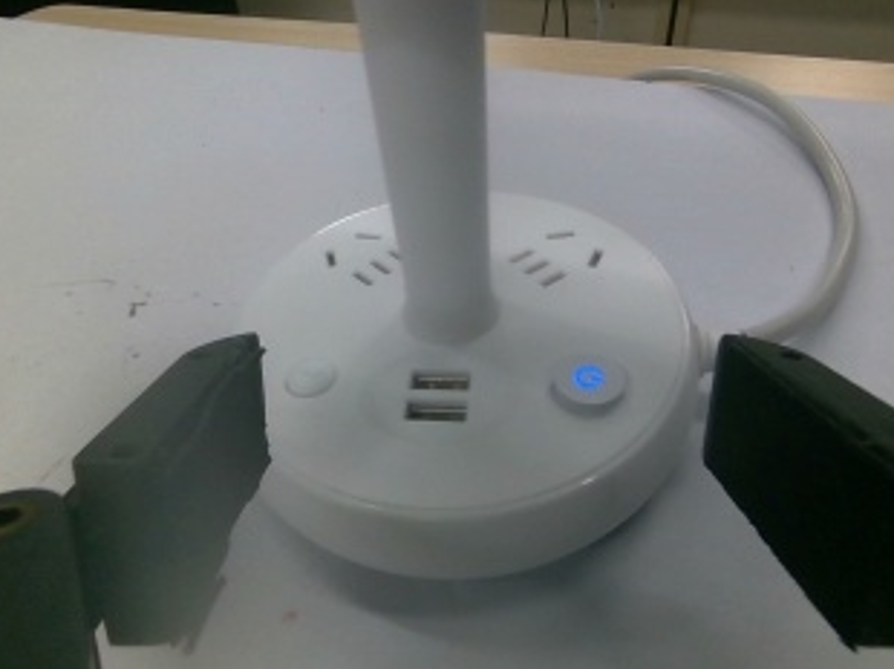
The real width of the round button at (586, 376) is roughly 1.5 cm.
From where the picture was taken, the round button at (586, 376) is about 13.5 cm away.
